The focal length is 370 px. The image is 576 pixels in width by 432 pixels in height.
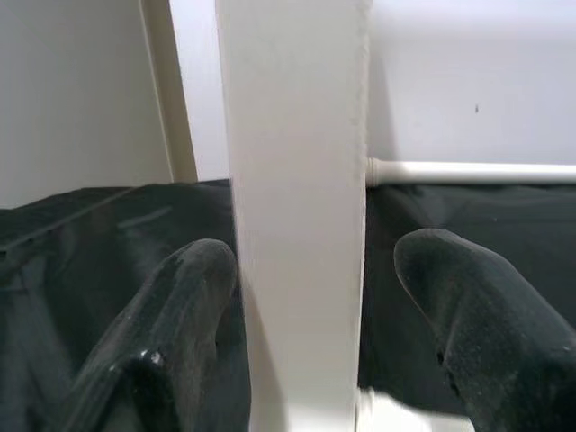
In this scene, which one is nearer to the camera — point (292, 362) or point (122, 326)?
point (122, 326)

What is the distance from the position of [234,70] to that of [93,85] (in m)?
0.902

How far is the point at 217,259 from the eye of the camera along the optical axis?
0.303 feet

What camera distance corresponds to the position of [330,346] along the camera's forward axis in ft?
0.319

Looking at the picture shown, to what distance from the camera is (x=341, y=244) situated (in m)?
0.091

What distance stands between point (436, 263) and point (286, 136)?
0.153ft

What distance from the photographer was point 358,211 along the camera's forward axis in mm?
89

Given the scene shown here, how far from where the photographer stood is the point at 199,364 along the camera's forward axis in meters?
0.068

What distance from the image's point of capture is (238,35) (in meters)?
0.081

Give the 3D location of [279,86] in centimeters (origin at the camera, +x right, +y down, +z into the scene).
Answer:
(-0.2, -2.8, 8.4)

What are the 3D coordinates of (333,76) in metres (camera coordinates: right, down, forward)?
(0.010, -0.028, 0.079)

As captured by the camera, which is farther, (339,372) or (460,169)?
(460,169)

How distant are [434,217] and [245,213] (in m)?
0.386

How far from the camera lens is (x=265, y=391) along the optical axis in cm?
11.1

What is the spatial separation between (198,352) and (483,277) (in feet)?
0.183

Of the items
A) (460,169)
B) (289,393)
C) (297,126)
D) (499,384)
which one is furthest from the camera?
(460,169)

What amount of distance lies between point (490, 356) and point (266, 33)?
0.078 meters

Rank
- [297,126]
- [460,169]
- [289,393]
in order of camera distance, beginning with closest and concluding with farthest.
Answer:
[297,126] → [289,393] → [460,169]

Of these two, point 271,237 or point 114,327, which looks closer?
point 114,327

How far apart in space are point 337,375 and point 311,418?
0.080ft

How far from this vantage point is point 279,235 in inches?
3.62

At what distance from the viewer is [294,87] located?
0.083 meters

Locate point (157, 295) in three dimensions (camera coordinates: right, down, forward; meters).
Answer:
(-0.024, 0.016, 0.068)
